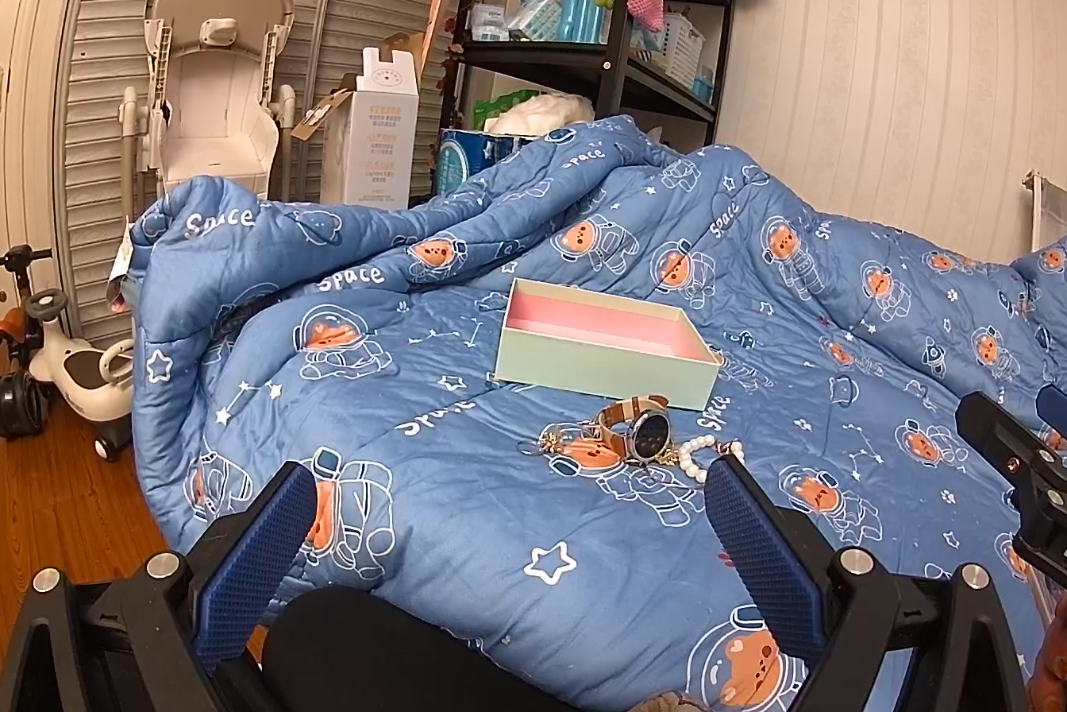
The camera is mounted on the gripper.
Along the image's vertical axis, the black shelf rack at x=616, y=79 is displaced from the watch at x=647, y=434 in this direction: up.
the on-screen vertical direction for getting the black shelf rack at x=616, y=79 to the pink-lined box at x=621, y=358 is down
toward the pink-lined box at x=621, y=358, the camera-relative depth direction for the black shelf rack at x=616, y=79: closer
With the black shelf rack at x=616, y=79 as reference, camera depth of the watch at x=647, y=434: closer.
